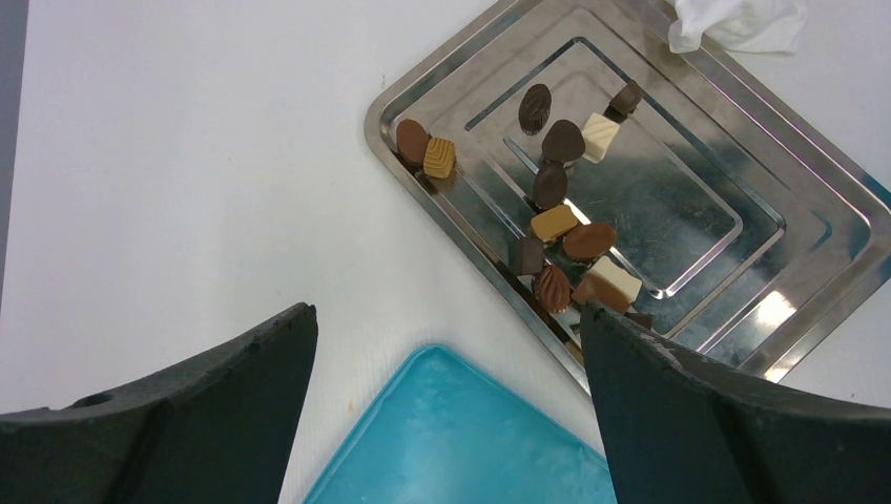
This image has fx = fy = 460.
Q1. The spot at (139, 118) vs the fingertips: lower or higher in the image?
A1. Higher

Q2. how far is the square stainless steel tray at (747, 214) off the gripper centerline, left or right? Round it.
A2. Right: 22 centimeters

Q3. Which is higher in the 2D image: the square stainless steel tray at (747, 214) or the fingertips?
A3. The square stainless steel tray at (747, 214)

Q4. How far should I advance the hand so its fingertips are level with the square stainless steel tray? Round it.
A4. 15 centimeters

